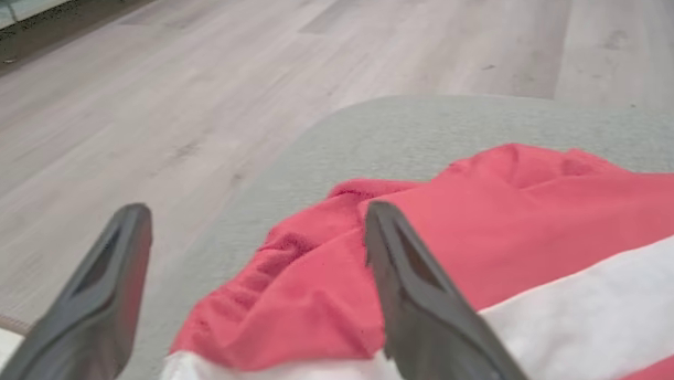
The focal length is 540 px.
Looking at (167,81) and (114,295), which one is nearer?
(114,295)

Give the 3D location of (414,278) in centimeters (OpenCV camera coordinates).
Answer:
(1.2, 1.4, 9.0)

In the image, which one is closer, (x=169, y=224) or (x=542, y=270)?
(x=542, y=270)

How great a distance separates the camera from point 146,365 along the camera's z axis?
23.1 cm

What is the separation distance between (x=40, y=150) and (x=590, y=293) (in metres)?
1.208

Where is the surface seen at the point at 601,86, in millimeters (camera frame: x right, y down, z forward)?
(549, -218, 1213)

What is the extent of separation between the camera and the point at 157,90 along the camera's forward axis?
53.43 inches

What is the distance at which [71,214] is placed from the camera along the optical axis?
3.056 feet

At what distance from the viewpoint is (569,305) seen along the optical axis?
191mm

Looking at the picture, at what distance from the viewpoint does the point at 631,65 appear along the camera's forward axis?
128.8cm

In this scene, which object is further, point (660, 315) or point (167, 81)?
point (167, 81)

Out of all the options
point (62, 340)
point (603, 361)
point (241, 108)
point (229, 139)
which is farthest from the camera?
point (241, 108)

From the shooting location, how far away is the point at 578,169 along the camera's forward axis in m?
0.266

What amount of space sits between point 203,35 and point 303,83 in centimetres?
54.7

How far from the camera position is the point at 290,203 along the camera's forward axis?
1.052 feet

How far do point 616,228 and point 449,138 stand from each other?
0.499 feet

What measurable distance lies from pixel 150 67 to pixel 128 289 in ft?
5.058

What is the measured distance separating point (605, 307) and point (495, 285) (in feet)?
0.111

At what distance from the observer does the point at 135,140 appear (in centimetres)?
114.3

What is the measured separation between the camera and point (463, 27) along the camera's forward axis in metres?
1.564

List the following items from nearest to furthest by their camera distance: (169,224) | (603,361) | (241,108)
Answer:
(603,361) < (169,224) < (241,108)

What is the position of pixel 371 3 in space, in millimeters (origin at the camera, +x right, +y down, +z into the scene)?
(110, -618, 1812)

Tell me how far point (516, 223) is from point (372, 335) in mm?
77
